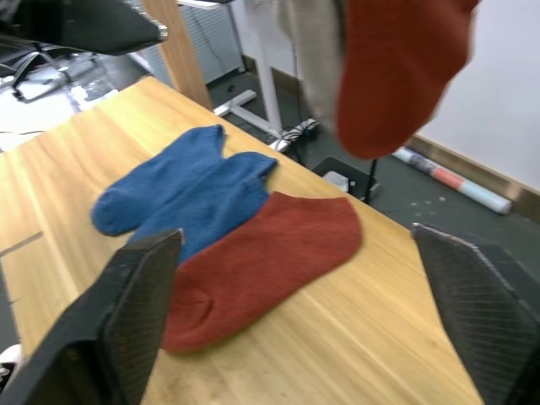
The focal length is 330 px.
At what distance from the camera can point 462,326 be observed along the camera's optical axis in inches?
3.04

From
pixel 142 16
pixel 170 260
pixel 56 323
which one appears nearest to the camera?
pixel 56 323

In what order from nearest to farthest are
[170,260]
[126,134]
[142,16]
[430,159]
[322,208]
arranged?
1. [170,260]
2. [142,16]
3. [322,208]
4. [126,134]
5. [430,159]

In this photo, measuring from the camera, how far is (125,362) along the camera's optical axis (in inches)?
2.50

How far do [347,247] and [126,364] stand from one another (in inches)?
8.85

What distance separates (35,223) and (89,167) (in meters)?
0.090

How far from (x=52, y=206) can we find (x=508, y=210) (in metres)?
1.173

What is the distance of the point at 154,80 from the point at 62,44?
1.484ft

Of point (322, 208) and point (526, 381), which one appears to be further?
point (322, 208)

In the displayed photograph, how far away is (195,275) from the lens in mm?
266

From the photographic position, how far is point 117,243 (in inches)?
12.70

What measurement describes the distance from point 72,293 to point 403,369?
279 mm

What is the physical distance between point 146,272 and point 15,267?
34.1 cm

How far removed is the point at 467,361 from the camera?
0.250 ft

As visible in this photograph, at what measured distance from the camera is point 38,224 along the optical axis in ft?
1.176

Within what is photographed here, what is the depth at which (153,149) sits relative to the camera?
412mm

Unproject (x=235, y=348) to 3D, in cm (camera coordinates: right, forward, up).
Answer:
(-2.5, 23.5, -10.5)

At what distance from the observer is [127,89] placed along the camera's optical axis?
1.791 ft

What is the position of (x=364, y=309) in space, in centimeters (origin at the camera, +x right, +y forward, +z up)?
(6.7, 23.5, -7.8)

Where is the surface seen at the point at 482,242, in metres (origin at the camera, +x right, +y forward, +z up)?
(0.049, 0.075, -0.010)

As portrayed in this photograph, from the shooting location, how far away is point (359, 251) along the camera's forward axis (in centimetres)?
26.8

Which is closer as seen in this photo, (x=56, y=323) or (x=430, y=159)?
(x=56, y=323)

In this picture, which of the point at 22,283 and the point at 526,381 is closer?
the point at 526,381
